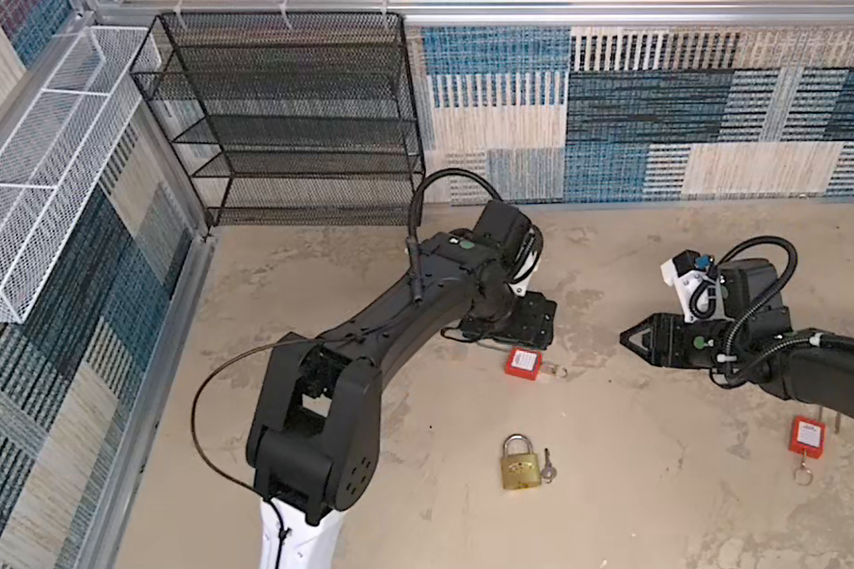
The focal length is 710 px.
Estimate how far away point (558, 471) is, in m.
0.930
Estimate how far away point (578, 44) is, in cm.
105.0
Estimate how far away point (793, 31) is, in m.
1.045
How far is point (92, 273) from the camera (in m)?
0.959
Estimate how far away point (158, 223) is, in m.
1.141
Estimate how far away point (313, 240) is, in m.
1.193
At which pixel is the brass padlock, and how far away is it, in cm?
(519, 471), 91.4 cm
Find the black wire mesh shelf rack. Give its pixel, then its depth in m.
(276, 118), 1.127 m
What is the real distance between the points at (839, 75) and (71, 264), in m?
1.122
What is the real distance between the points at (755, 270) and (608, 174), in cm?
50.7
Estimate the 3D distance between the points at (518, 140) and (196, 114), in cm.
50.3
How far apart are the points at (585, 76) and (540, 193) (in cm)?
24.3
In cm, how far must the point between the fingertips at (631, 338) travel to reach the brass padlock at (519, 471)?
23.0
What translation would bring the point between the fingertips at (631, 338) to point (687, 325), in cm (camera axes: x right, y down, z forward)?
5.5, -2.2, -8.9
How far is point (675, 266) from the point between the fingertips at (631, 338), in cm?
11.9
